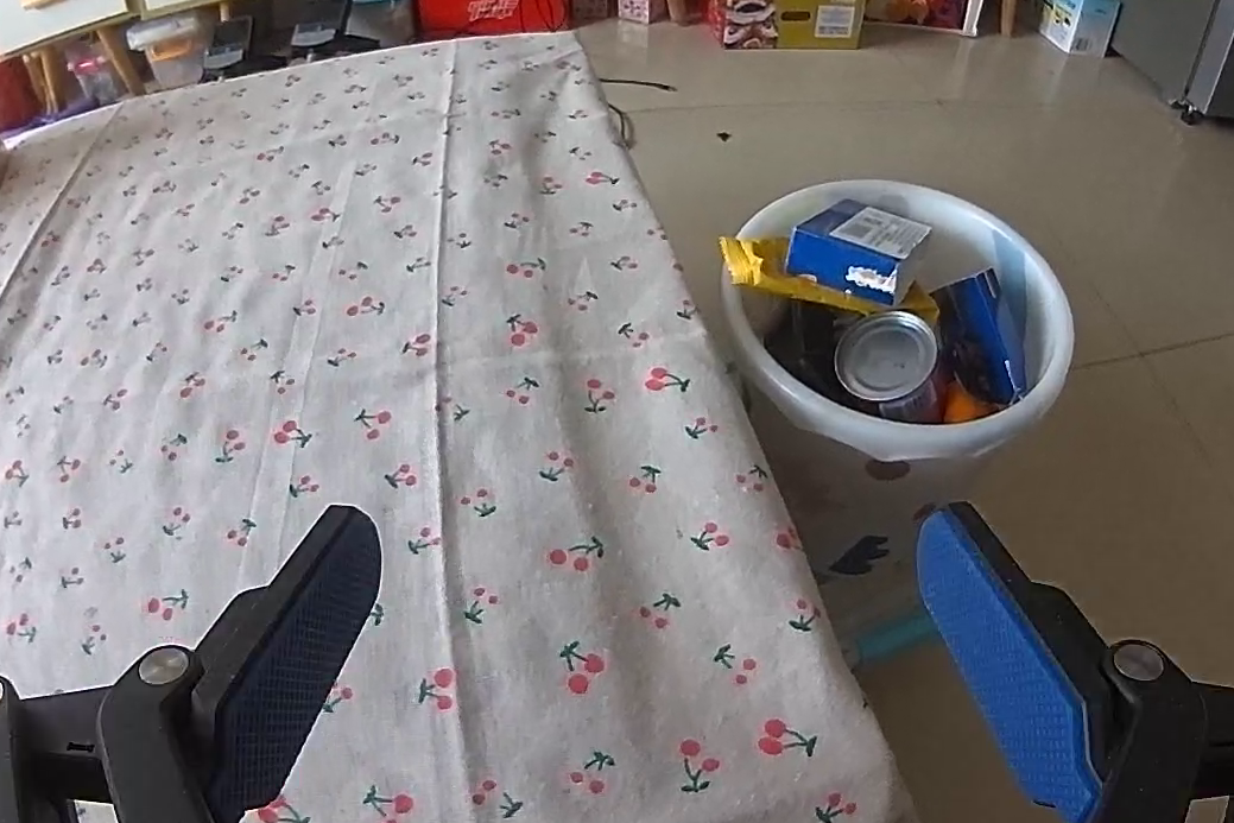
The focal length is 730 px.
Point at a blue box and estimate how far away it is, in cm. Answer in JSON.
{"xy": [860, 252], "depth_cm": 33.6}
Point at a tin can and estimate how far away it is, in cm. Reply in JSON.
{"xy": [886, 354], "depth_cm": 34.3}
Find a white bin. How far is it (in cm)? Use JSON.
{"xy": [860, 482], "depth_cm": 33.9}
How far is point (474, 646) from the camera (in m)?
0.212
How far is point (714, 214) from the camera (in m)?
0.912
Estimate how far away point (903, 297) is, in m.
0.362
